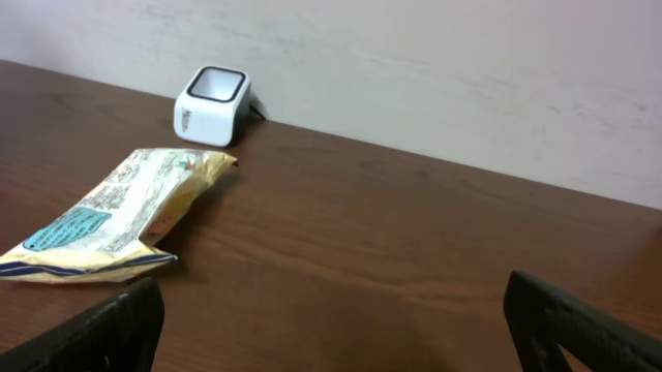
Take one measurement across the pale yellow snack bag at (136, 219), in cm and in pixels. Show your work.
Physical span ≈ 19.3 cm
Opposite edges: (56, 282), (221, 153)
Span in pixels = √((221 − 56)² + (282 − 153)²) = 209 px
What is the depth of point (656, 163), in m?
0.566
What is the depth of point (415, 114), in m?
0.586
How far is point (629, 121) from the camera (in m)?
0.540
